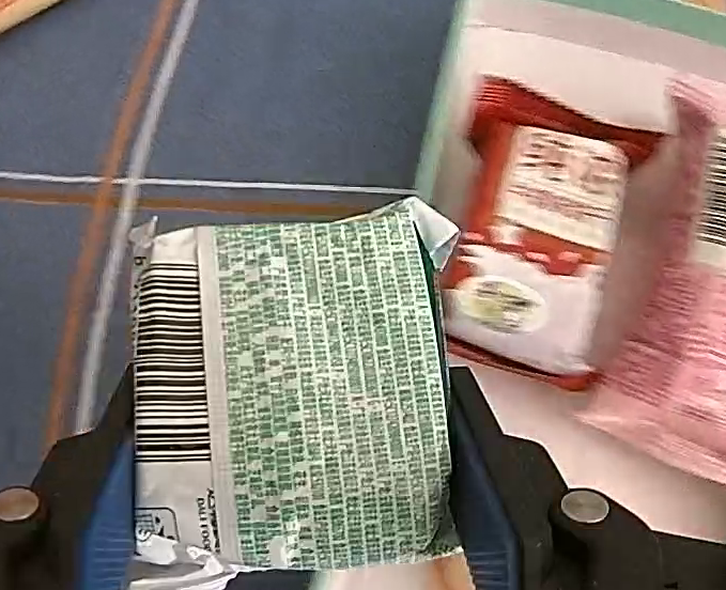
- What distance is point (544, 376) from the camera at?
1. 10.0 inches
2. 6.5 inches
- 2.
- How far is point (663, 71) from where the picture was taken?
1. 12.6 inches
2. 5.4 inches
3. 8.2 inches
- 3.
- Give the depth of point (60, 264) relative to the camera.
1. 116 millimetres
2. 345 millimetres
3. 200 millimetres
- 3.
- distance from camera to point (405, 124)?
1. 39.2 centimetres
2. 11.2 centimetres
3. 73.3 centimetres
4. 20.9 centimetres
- 4.
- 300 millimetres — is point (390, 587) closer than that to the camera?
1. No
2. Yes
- 2.
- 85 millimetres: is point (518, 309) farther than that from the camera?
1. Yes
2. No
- 1.
